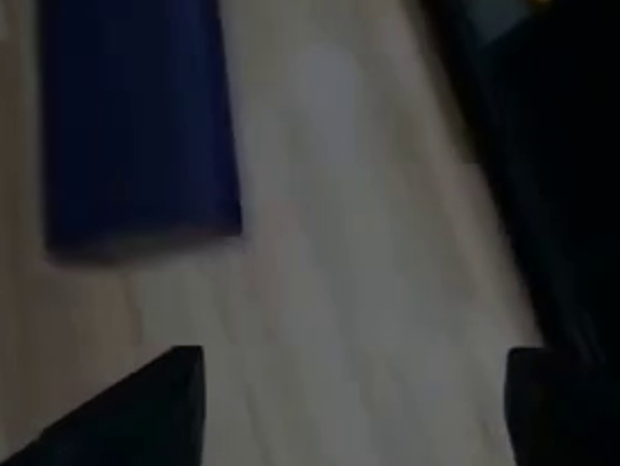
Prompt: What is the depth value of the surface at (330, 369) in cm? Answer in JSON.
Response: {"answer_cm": 30.3}

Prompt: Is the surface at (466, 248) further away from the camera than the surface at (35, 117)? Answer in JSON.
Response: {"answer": true}

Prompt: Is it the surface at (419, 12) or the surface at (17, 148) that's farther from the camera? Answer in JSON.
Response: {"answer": "surface at (419, 12)"}

